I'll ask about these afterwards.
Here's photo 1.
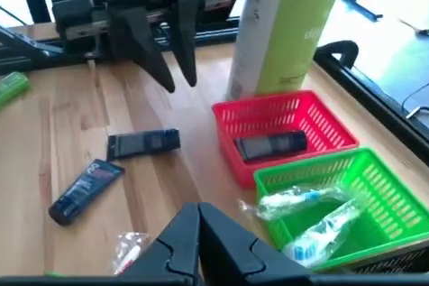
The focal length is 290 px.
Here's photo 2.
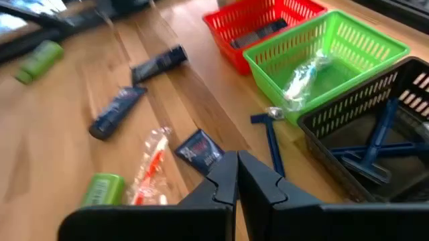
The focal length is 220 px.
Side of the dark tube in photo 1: left.
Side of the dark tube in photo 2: left.
